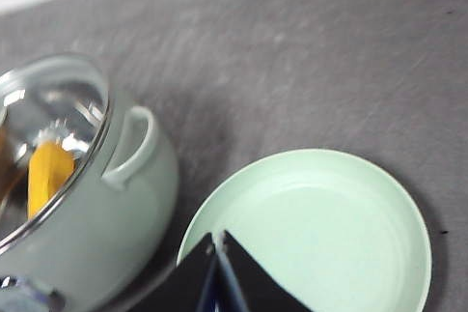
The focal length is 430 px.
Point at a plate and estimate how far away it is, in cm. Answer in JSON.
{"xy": [327, 222], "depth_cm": 36.3}
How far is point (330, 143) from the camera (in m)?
0.41
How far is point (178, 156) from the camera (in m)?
0.50
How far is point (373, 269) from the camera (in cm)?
32.6
